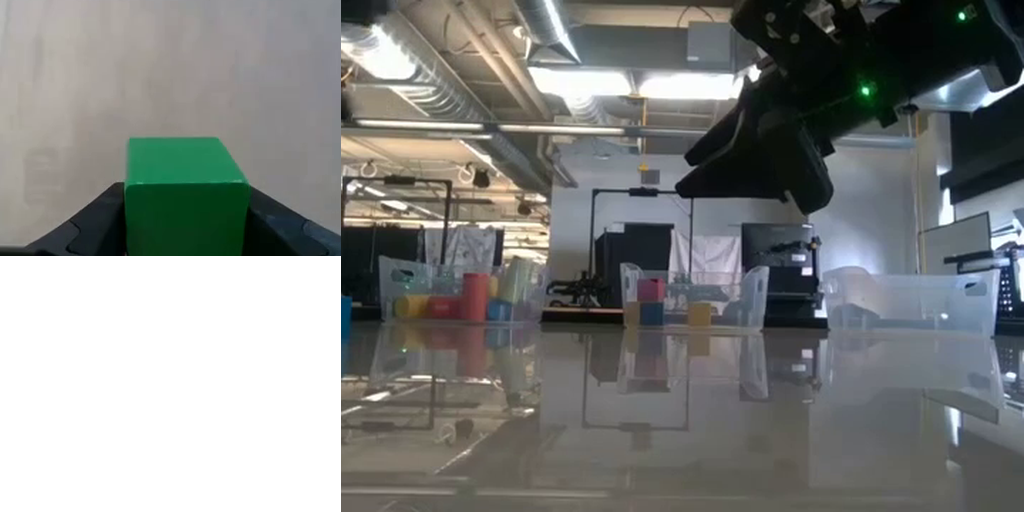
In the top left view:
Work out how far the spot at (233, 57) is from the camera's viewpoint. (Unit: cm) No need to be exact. ~20 cm.
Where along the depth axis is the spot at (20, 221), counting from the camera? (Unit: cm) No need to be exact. ~17 cm.
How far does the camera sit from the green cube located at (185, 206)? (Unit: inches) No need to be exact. ~3 in.
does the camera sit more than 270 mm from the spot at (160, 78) No.
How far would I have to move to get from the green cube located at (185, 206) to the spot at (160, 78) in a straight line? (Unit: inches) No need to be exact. ~5 in.
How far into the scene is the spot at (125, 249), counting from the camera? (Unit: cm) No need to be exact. ~9 cm.
